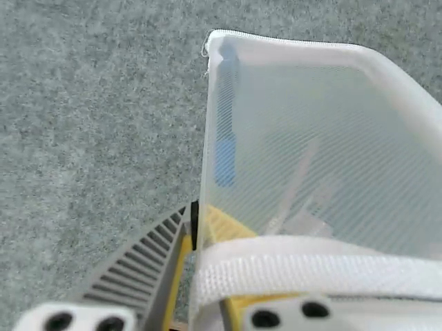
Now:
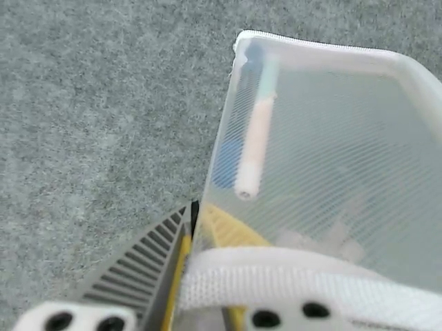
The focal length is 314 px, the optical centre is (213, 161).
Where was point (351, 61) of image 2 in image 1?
[285, 55]
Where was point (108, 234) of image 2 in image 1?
[80, 272]
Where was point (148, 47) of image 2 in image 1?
[87, 79]
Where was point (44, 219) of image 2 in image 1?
[11, 270]
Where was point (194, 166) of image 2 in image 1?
[155, 187]
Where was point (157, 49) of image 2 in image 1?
[96, 79]
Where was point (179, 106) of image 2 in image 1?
[129, 130]
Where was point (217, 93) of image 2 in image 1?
[165, 111]
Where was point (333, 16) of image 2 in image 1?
[266, 16]
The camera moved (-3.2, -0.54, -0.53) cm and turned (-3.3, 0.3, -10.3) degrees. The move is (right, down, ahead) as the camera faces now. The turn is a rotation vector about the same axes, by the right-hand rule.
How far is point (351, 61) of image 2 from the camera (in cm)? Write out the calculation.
Match in image 1: (285, 55)
Lens distortion: small
Without the rotation = (285, 55) rotated by (3.3, -0.3, 10.3) degrees = (304, 50)
Shift in x = 304 − 351 = -47 px
Pixels from centre = 304 − 213 = 91 px
Depth = (focal length × move right − pixels from centre × move ahead) ÷ shift = (314 × (-3.2) − 91 × (-0.53)) ÷ (-47) = (-1004.8 − (-48.23)) ÷ (-47) = -956.57 ÷ (-47) = 20.4 cm
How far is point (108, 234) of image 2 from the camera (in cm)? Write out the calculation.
Match in image 1: (80, 272)
Lens distortion: small
Without the rotation = (80, 272) rotated by (3.3, -0.3, 10.3) degrees = (64, 227)
Shift in x = 64 − 108 = -44 px
Pixels from centre = 64 − 213 = -149 px
Depth = (focal length × move right − pixels from centre × move ahead) ÷ shift = (314 × (-3.2) − (-149) × (-0.53)) ÷ (-44) = (-1004.8 − 78.97) ÷ (-44) = -1083.77 ÷ (-44) = 24.6 cm
